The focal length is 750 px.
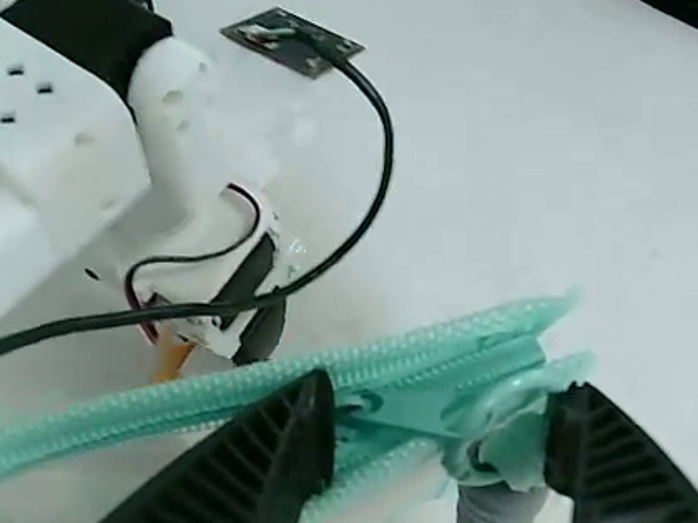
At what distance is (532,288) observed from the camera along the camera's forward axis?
357mm

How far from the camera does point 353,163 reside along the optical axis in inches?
14.95

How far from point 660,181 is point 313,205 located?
0.176 m

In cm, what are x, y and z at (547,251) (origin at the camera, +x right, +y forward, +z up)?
(9.7, 36.5, 0.5)

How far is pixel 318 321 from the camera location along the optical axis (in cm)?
35.0

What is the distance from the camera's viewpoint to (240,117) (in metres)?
0.383

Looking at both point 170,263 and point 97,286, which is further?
point 97,286

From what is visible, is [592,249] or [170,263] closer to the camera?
[170,263]

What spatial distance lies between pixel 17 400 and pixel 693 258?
0.320 meters

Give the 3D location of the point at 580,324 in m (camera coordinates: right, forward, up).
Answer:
(0.110, 0.351, -0.030)

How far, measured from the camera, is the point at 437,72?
397mm

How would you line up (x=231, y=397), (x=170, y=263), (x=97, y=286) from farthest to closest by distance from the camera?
1. (x=97, y=286)
2. (x=170, y=263)
3. (x=231, y=397)

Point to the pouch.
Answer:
(394, 356)

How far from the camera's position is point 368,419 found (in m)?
0.156

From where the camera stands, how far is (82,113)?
19.1 centimetres

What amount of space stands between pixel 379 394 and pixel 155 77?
111 mm

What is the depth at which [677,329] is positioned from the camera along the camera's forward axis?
1.145ft

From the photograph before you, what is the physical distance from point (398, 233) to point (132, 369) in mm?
140
